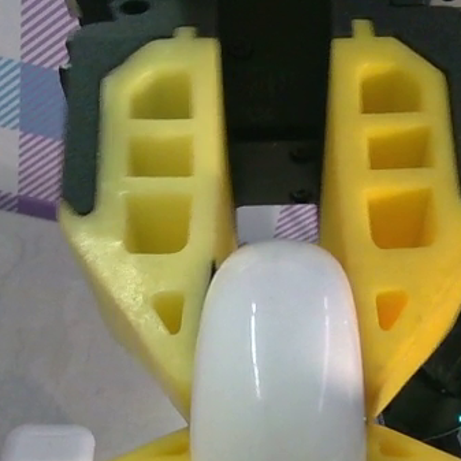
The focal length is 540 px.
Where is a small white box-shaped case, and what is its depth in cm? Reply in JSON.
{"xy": [45, 454], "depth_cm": 35.8}
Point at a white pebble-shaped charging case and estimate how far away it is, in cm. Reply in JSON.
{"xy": [277, 405], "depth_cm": 5.6}
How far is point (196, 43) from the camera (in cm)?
9.4
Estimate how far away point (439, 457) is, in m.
0.072
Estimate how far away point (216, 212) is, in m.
0.084
